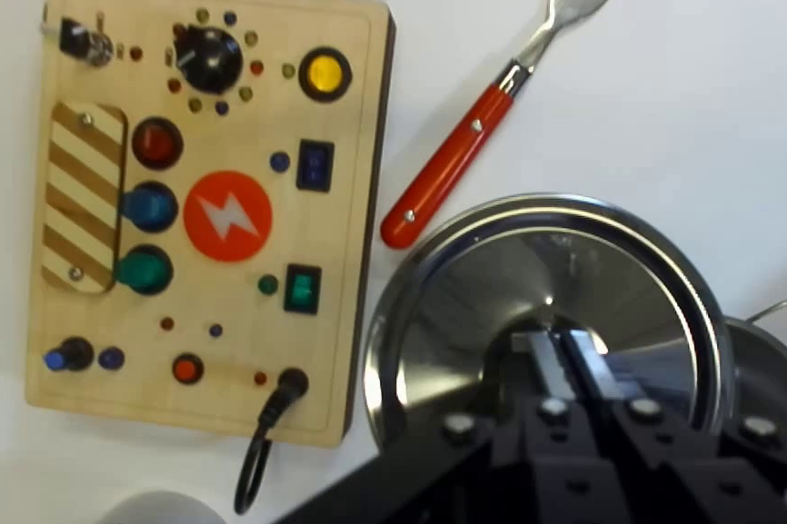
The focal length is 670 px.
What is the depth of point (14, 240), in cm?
34.0
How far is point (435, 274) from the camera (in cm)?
19.2
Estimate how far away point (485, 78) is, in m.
0.318
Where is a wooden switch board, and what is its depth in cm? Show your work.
Position in the image: (234, 288)
Endpoints: (37, 191), (372, 226)
Apparent size = √((372 - 37)² + (226 - 191)²) = 337 px
Actual size ≈ 15.4 cm
Distance from the camera = focal length · actual size / apparent size = 670 · 15.4 / 337 = 30.6 cm
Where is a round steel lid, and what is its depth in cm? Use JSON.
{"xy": [556, 269], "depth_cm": 19.2}
